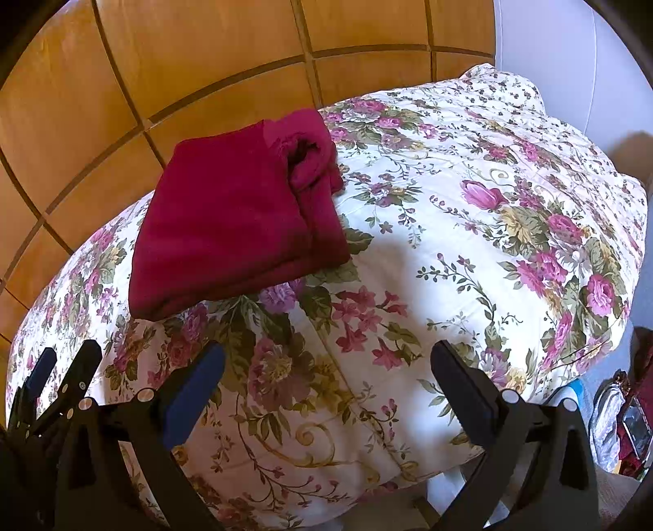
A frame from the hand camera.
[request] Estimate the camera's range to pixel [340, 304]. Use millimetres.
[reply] About 199 millimetres
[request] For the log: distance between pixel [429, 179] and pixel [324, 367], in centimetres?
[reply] About 25.0 centimetres
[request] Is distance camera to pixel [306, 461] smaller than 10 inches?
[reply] Yes
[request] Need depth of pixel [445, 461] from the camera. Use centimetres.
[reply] About 12.9 centimetres
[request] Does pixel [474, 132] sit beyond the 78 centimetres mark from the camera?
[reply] No
